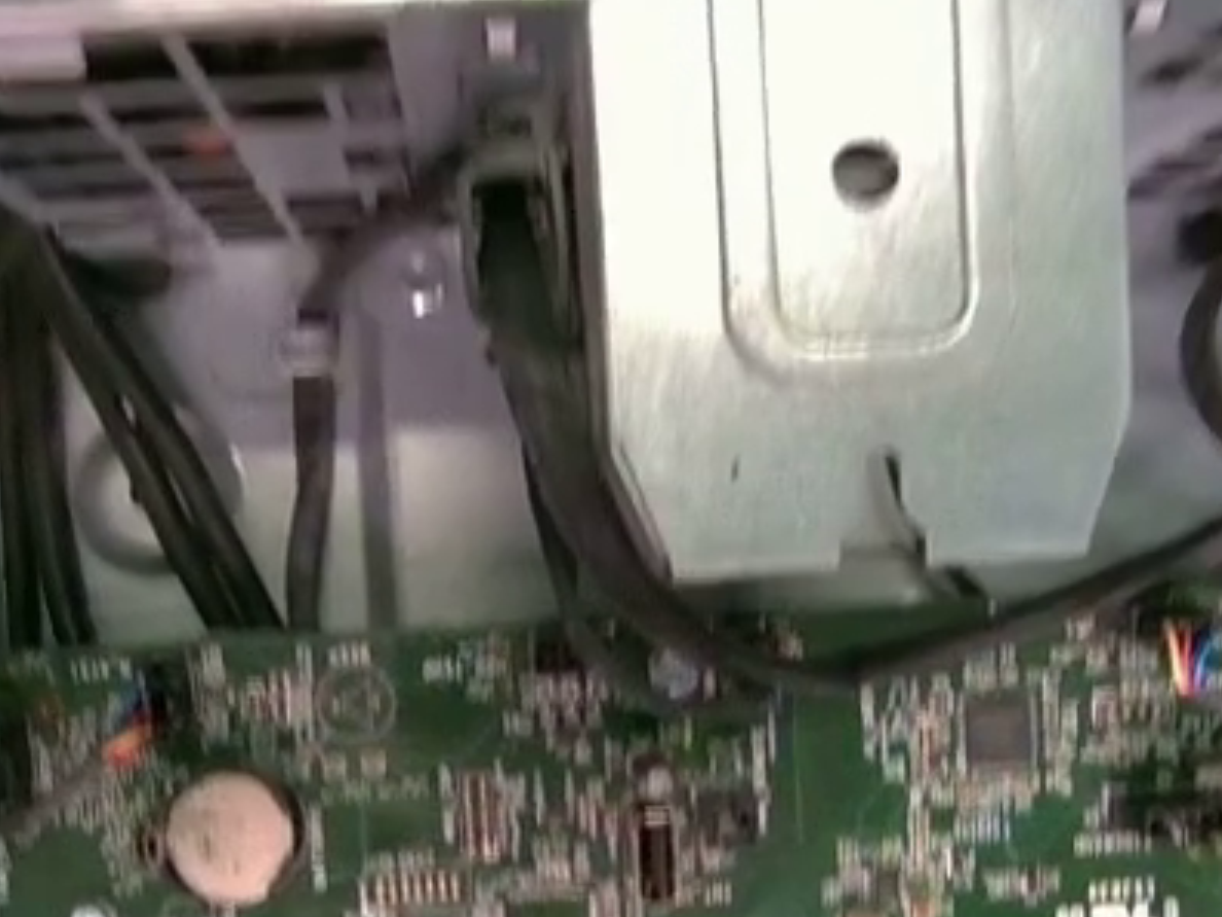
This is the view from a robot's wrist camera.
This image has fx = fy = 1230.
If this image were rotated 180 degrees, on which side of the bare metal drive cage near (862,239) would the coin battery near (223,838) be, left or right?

right

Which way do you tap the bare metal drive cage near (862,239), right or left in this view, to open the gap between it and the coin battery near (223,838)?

right

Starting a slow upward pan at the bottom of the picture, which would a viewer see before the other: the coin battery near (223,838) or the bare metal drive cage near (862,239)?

the coin battery

